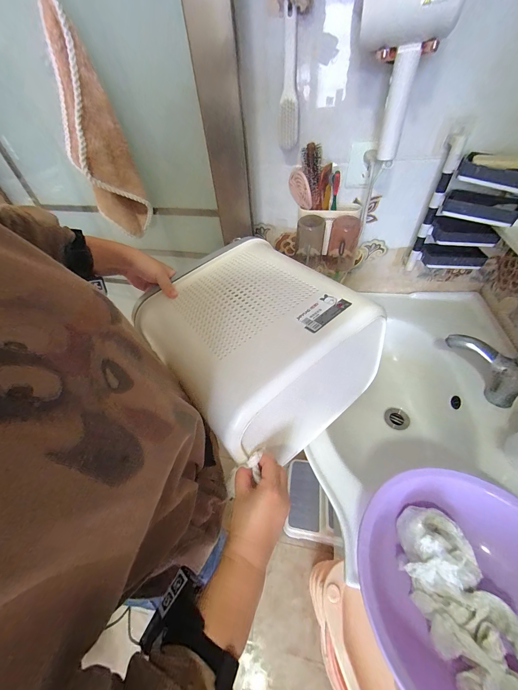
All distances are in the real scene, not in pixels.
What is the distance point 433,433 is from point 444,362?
16.1 centimetres

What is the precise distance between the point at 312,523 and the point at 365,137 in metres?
1.15

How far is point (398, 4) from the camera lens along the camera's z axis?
0.29m

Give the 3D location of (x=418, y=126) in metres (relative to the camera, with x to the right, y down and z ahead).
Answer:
(0.268, -0.367, 0.429)

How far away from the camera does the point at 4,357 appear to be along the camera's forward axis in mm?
155

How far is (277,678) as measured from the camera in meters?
0.83

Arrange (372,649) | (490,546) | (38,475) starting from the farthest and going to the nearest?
(372,649)
(490,546)
(38,475)

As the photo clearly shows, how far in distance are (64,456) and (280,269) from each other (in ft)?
1.35

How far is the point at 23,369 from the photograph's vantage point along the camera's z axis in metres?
0.16

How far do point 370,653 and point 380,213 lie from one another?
2.728 ft

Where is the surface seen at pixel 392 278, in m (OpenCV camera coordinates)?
(0.364, -0.183, 0.697)

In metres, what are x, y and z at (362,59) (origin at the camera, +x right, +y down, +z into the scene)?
(0.164, -0.449, 0.401)

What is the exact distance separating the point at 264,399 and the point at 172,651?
0.23 meters

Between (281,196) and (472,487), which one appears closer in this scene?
(472,487)

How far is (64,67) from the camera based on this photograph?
404 millimetres

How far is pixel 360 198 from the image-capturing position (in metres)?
0.56

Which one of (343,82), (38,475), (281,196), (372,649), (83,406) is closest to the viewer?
(38,475)

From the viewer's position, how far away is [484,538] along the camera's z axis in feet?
1.13

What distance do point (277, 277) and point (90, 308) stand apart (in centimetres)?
30.8

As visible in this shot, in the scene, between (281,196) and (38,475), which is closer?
(38,475)

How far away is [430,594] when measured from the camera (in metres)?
0.32

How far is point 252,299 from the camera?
43.5 cm

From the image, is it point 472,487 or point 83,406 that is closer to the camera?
point 83,406
